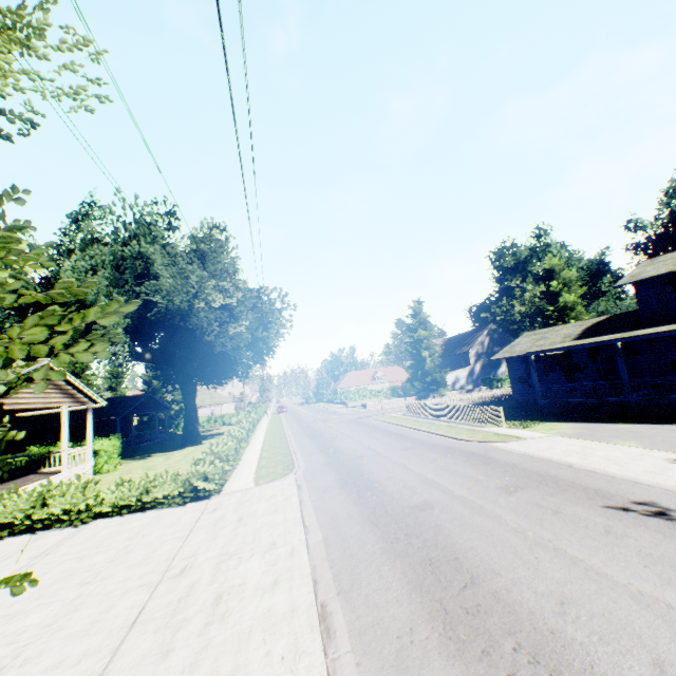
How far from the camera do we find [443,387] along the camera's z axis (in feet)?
170

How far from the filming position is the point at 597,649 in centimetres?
423

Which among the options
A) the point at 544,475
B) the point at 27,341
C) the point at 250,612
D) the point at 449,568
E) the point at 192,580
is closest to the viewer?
the point at 27,341

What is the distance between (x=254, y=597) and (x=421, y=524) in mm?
4285

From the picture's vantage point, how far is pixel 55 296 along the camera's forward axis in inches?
87.3

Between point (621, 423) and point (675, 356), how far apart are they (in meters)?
7.76

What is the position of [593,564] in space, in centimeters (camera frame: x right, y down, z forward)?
(450, 400, 596)

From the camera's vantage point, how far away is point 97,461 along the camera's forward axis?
874 inches

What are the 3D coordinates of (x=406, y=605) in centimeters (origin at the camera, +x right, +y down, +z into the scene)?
(111, 435, 549)

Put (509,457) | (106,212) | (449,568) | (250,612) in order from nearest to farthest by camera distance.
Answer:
(250,612) < (449,568) < (509,457) < (106,212)

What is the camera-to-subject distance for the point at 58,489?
12.4 metres

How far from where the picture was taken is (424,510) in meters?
9.32

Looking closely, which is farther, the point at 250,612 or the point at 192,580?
the point at 192,580

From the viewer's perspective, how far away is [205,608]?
604 cm

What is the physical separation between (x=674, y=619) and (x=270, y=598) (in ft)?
19.7

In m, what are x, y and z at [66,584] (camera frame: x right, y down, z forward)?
(-6.22, 5.64, 7.73)

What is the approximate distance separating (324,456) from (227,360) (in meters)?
14.7

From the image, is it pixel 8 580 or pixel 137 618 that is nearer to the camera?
pixel 8 580

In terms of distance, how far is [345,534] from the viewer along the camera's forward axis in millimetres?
8391

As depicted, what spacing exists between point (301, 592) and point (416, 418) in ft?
80.9

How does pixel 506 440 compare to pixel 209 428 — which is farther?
pixel 209 428

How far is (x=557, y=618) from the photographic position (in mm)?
4812

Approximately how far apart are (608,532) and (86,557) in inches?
500
